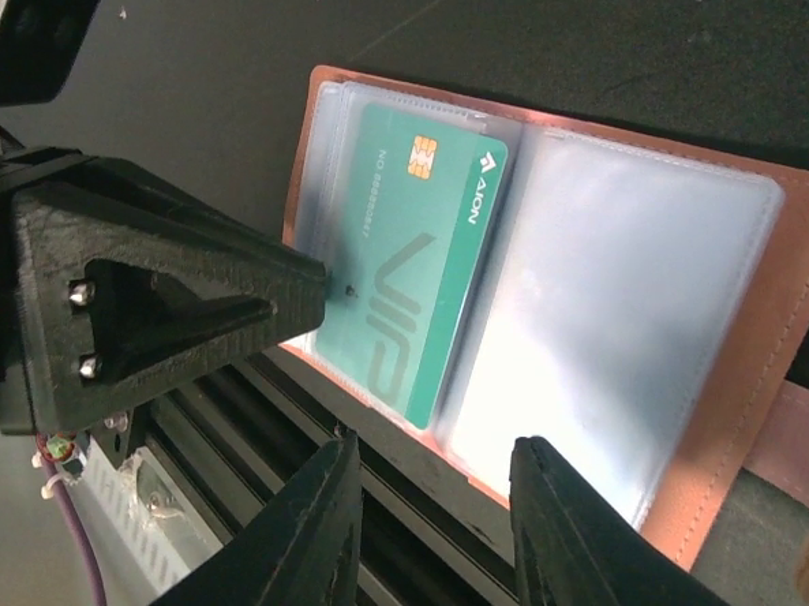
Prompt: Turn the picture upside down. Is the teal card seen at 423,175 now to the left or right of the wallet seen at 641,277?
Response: right

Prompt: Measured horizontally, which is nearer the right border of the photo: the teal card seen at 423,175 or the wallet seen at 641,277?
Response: the wallet

